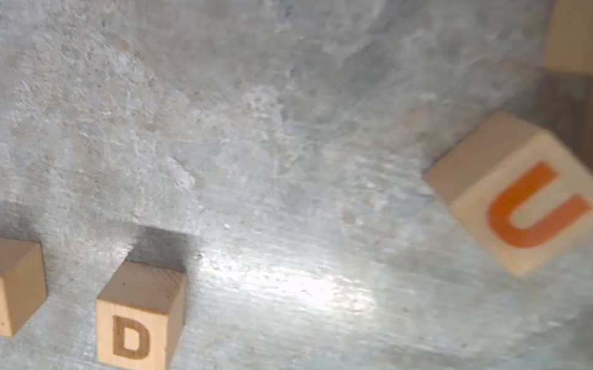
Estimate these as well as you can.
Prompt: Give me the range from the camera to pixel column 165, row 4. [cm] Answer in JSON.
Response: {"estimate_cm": 14.1}

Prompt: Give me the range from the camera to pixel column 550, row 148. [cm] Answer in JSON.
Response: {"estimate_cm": 12.7}

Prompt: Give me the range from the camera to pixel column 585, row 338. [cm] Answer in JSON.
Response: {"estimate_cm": 17.8}

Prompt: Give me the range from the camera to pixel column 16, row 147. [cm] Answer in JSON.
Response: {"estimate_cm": 15.7}

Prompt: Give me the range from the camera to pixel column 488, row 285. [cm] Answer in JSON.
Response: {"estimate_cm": 17.3}

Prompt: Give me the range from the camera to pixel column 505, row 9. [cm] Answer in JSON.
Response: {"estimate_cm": 14.4}

